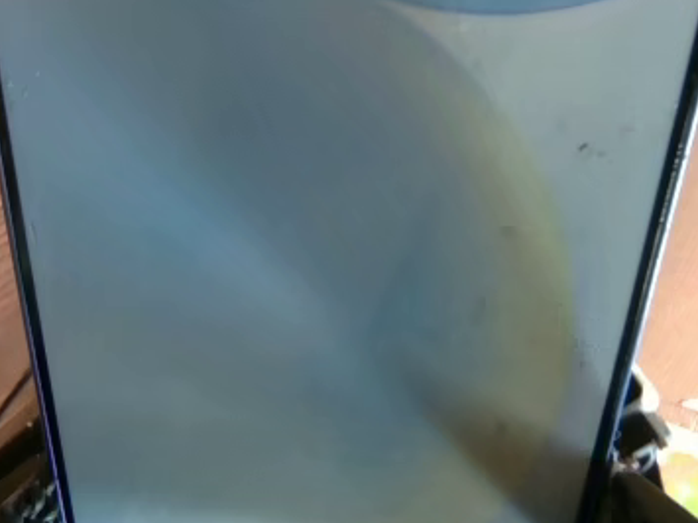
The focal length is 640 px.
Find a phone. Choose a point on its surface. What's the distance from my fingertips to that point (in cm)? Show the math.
Where the fingertips would meet: at (291, 492), depth ≈ 9.5 cm
Phone: at (343, 111), depth ≈ 7.0 cm
Ahead = object depth - fingertip depth = 7.0 - 9.5 = -2.5 cm
Right of the fingertips ≈ 0.6 cm
Down from the fingertips ≈ -5.1 cm
Distance = √(ahead² + right² + down²) = √((-2.5)² + 0.6² + (-5.1)²) = 5.7 cm
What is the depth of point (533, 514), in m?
0.091
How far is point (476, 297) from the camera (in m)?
0.078
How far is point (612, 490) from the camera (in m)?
0.087
